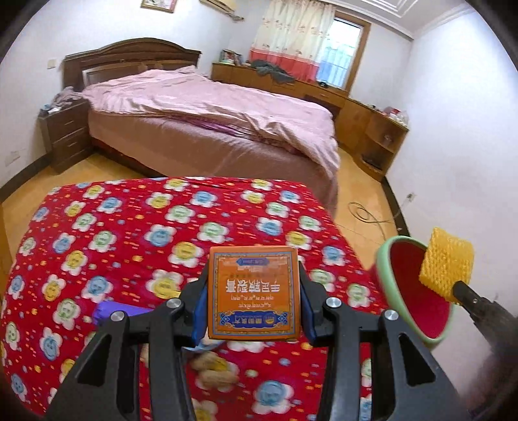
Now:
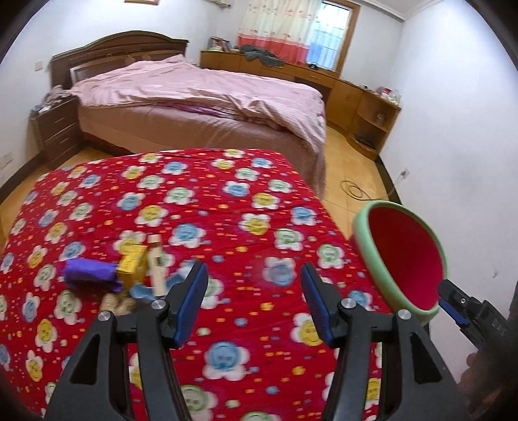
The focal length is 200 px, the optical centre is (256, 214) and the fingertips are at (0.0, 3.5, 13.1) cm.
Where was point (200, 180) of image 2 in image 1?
[232, 215]
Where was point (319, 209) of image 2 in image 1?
[346, 248]
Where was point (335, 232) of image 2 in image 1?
[361, 271]
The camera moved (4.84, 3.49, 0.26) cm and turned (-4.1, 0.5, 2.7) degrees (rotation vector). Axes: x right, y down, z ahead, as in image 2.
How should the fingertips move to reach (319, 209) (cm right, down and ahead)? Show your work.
Same point in image 1: (346, 248)
Lens distortion: too large to triangulate
Depth ≈ 30.4 cm
Right of the camera ≈ 9.8 cm
Down from the camera ≈ -0.8 cm
Offset = (right, down, depth) − fingertips = (9.8, -0.8, 30.4) − (0.0, 3.5, 13.1) = (9.8, -4.3, 17.3) cm
Between the fingers? no
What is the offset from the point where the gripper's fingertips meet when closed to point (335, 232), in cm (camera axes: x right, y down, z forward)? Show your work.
Same point in image 1: (361, 271)
Lens distortion: too large to triangulate
Depth ≈ 27.2 cm
Right of the camera ≈ 11.3 cm
Down from the camera ≈ 2.6 cm
Offset = (right, down, depth) − fingertips = (11.3, 2.6, 27.2) − (0.0, 3.5, 13.1) = (11.3, -0.9, 14.1) cm
Between the fingers? no
